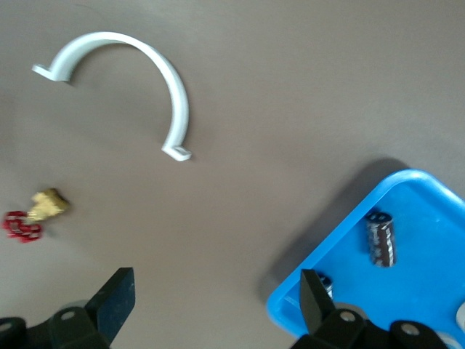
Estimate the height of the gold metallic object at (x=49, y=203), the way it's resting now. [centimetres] approx. 3 centimetres
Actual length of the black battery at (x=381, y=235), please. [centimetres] approx. 6 centimetres
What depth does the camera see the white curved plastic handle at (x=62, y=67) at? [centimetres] approx. 32 centimetres
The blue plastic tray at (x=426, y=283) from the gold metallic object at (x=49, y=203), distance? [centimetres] approx. 51 centimetres
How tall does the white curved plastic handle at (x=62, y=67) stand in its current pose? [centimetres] approx. 3 centimetres
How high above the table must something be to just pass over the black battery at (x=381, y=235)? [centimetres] approx. 3 centimetres
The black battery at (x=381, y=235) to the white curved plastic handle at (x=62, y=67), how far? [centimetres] approx. 41 centimetres
